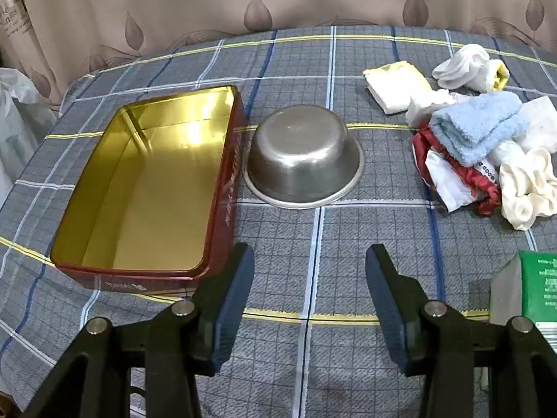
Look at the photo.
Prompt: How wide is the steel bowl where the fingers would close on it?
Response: 4.5 inches

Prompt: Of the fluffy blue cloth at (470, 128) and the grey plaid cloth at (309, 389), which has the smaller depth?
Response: the grey plaid cloth

